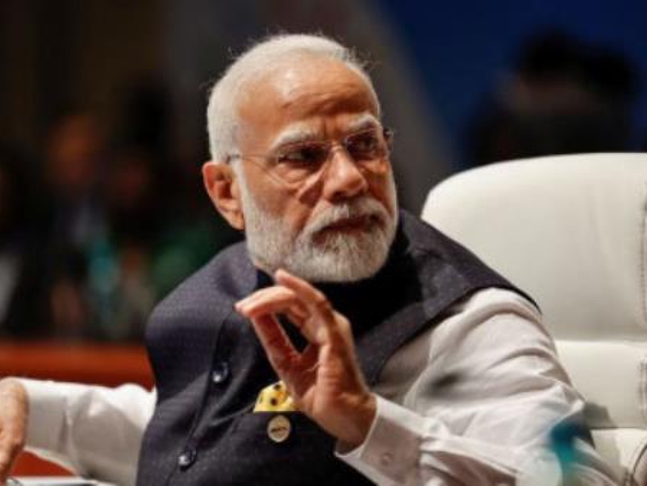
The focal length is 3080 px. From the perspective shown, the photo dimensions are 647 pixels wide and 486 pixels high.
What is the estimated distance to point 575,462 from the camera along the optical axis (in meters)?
3.46

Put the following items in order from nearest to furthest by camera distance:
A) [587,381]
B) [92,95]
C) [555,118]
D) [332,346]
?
[332,346]
[587,381]
[555,118]
[92,95]

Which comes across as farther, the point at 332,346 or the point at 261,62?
the point at 261,62

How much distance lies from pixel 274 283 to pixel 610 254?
1.95 ft

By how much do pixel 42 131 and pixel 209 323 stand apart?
1000 centimetres

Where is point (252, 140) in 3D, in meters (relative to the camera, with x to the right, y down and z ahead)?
(-0.11, -0.16, 4.70)

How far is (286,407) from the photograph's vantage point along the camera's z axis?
4476mm

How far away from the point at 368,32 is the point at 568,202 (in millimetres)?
7660

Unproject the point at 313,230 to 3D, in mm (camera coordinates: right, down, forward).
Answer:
(-15, -19, 4543)

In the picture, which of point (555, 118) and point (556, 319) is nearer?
point (556, 319)

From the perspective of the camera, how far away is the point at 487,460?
13.0ft

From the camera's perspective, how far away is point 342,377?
3828 mm

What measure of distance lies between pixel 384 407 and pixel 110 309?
6.52 metres

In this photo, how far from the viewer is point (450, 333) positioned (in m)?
4.35

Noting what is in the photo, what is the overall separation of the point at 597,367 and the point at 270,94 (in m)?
0.64

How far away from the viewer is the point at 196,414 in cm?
480

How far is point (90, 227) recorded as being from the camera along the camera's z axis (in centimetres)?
1133

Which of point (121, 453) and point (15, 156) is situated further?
point (15, 156)

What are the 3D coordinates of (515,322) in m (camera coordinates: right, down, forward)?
(0.27, 0.11, 4.32)

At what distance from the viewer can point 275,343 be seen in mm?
3891

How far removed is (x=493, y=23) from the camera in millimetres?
11868

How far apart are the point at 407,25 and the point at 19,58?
3426 mm

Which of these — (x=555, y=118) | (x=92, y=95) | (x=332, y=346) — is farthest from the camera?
(x=92, y=95)
